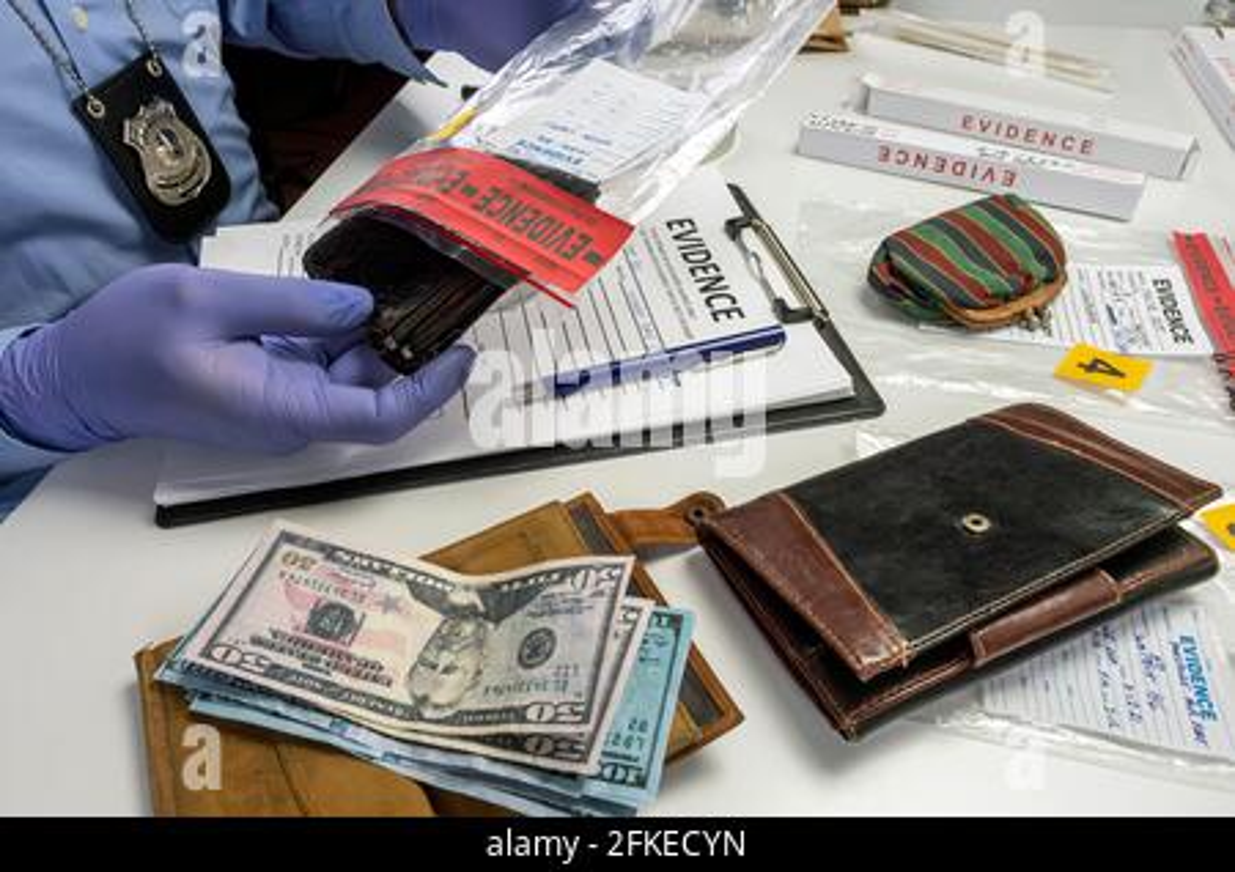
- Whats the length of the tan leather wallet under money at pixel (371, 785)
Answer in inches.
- Roughly 8.6 in
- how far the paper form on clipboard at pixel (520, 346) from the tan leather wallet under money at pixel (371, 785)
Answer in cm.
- Roughly 21.7 cm
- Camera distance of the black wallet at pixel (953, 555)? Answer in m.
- Roughly 0.501 m
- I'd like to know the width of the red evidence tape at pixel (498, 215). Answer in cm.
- Roughly 3.9 cm
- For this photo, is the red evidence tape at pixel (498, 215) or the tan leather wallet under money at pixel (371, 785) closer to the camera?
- The tan leather wallet under money
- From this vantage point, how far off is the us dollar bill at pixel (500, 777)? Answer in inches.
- Roughly 18.5 in
